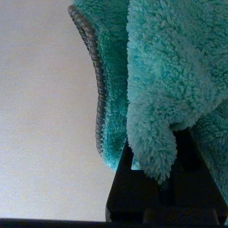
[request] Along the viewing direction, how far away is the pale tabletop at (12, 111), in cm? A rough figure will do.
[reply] 14 cm
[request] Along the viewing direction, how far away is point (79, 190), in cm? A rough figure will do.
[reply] 14 cm
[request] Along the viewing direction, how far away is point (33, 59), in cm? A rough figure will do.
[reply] 12 cm
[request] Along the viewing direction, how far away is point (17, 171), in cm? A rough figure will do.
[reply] 15 cm
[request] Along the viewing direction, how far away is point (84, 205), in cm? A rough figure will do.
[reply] 14 cm
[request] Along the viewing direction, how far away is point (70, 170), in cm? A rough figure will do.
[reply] 14 cm
